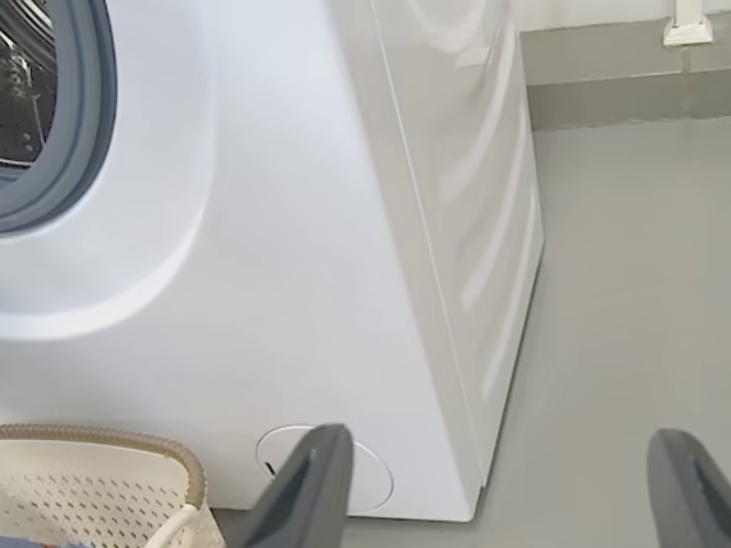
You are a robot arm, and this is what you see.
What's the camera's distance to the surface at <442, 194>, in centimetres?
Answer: about 48.0 cm
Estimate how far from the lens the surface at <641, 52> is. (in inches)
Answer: about 40.9 in
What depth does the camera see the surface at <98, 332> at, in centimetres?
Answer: about 53.6 cm
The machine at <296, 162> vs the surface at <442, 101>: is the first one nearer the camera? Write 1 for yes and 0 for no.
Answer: 1
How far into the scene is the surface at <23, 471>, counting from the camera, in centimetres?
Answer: about 63.7 cm
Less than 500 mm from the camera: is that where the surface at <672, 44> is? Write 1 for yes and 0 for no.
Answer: 0
